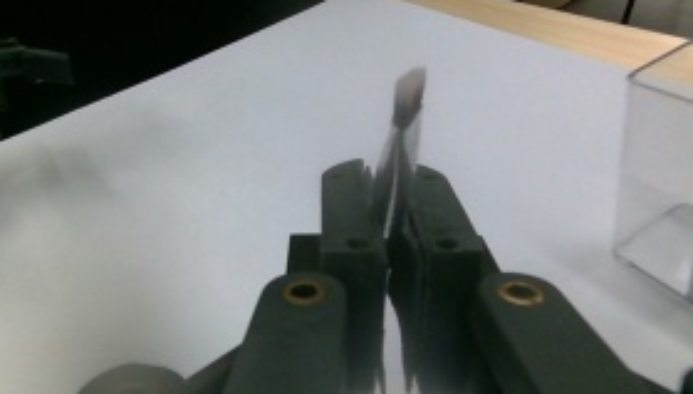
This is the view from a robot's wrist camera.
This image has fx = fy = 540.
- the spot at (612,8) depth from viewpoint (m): 1.904
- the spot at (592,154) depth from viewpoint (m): 0.340
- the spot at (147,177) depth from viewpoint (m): 0.436
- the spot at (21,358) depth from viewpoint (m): 0.312
